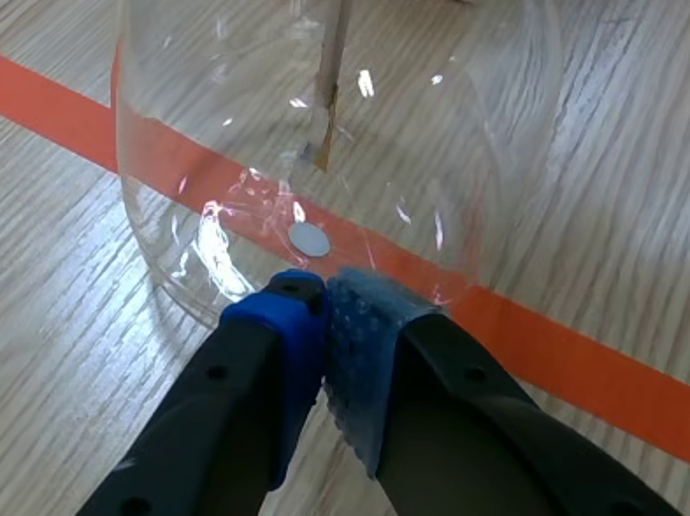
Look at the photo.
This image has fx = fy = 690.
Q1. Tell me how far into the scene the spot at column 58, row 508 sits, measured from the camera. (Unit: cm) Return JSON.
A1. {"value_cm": 14.5}

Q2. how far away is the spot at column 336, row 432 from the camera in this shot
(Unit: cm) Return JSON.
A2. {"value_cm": 16.2}

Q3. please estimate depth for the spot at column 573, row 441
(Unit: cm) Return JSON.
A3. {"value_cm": 9.4}

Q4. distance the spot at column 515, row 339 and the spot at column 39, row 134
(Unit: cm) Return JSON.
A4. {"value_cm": 14.9}

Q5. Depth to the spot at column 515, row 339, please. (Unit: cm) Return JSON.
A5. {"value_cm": 18.2}

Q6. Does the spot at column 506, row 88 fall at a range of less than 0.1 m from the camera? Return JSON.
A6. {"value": false}

